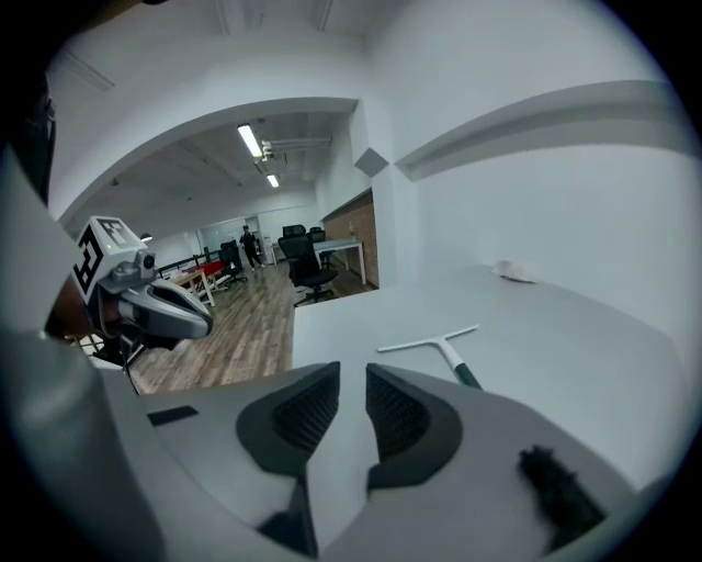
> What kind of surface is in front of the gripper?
It is a smooth, white tabletop.
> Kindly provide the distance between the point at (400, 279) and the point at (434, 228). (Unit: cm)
Straight line: 52cm.
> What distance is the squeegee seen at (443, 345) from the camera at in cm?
It's 29cm away.
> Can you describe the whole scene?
A gripper with two dark jaws is over a white table that holds a T-shaped squeegee and a dark object that looks blurry. On the left is another device with black-and-white square markers. Beyond the table is a room with a wood-look floor, black office chairs, desks and a person standing in the distance.
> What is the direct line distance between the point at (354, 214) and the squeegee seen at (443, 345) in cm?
Around 277cm.
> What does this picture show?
A fisheye view shows a gripper's dark jaws over a white table with a squeegee on it, in an office-like room.
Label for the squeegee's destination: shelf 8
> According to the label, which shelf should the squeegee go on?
Shelf 8
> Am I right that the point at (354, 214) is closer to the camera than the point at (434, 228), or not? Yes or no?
no
